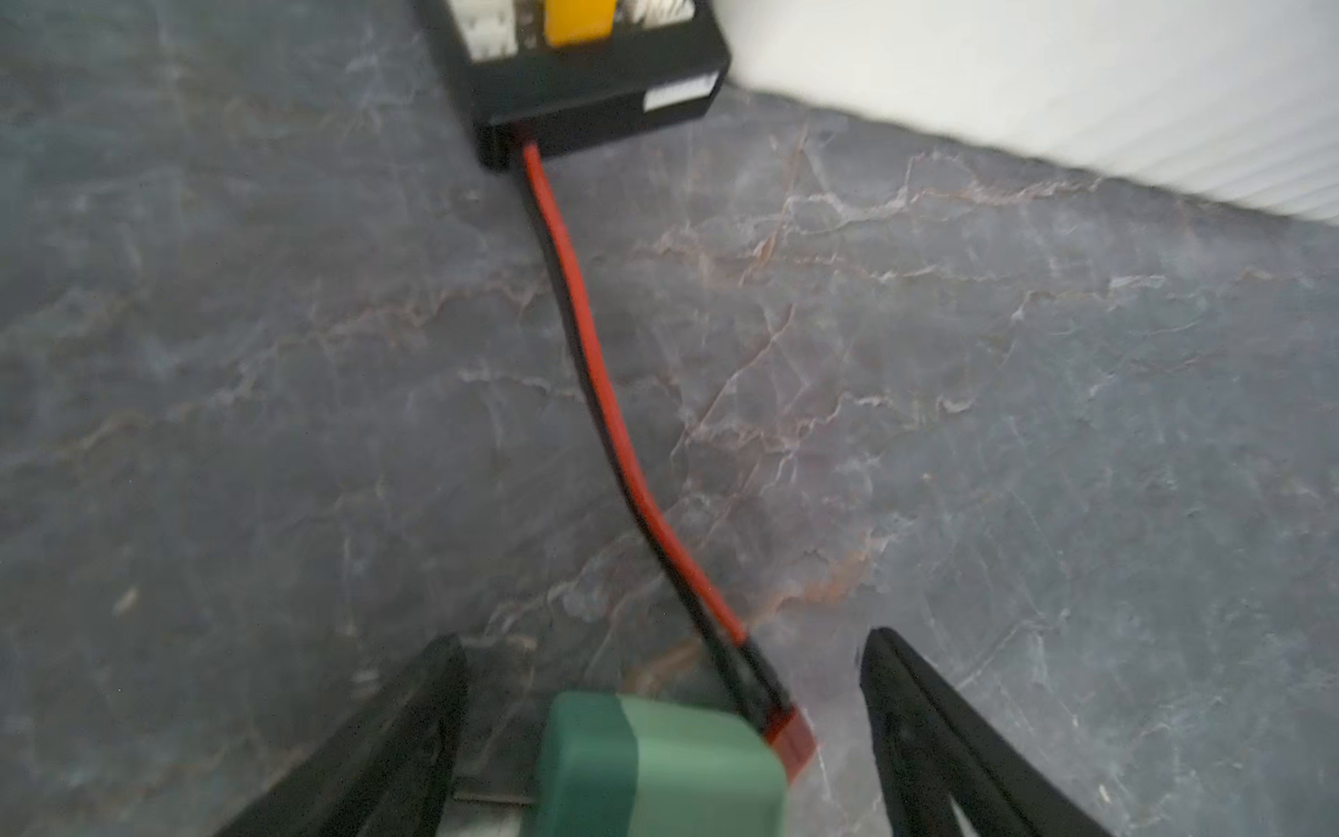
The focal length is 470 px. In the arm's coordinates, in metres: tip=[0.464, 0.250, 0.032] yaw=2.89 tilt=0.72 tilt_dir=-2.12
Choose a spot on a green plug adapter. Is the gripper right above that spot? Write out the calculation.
Green plug adapter: at (653, 767)
Going straight down, the gripper lands at: (644, 650)
Gap right in the image ≈ -0.003 m
Gap up in the image ≈ -0.012 m
Image right, in the arm's axes = (cos(yaw), sin(yaw)) = (cos(2.89), sin(2.89)) = (-0.969, 0.249)
Image up, in the arm's axes = (-sin(yaw), cos(yaw)) = (-0.249, -0.969)
Move = gap right * image right + gap up * image up = -0.003 * (-0.969, 0.249) + (-0.012) * (-0.249, -0.969) = (0.006, 0.011) m
New position = tip + move = (0.464, 0.250) + (0.006, 0.011) = (0.470, 0.261) m
Distance to move = sqrt(0.006^2 + 0.011^2) = 0.013 m
Lined up (within 0.02 m)? 0.013 < 0.02, so yes
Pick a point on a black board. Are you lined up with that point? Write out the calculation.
Black board: at (579, 87)
Going straight down, the gripper lands at: (644, 650)
Gap right in the image ≈ -0.021 m
Gap up in the image ≈ 0.119 m
Image right, in the arm's axes = (cos(yaw), sin(yaw)) = (cos(2.89), sin(2.89)) = (-0.969, 0.249)
Image up, in the arm's axes = (-sin(yaw), cos(yaw)) = (-0.249, -0.969)
Move = gap right * image right + gap up * image up = -0.021 * (-0.969, 0.249) + 0.119 * (-0.249, -0.969) = (-0.009, -0.121) m
New position = tip + move = (0.464, 0.250) + (-0.009, -0.121) = (0.455, 0.129) m
Distance to move = sqrt((-0.009)^2 + (-0.121)^2) = 0.121 m
Lined up (within 0.02 m)? 0.121 >= 0.02, so no
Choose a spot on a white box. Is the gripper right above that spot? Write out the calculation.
White box: at (1049, 72)
Going straight down, the gripper lands at: (644, 650)
Gap right in the image ≈ 0.099 m
Gap up in the image ≈ 0.137 m
Image right, in the arm's axes = (cos(yaw), sin(yaw)) = (cos(2.89), sin(2.89)) = (-0.969, 0.249)
Image up, in the arm's axes = (-sin(yaw), cos(yaw)) = (-0.249, -0.969)
Move = gap right * image right + gap up * image up = 0.099 * (-0.969, 0.249) + 0.137 * (-0.249, -0.969) = (-0.130, -0.108) m
New position = tip + move = (0.464, 0.250) + (-0.130, -0.108) = (0.334, 0.142) m
Distance to move = sqrt((-0.130)^2 + (-0.108)^2) = 0.169 m
Lined up (within 0.02 m)? 0.169 >= 0.02, so no
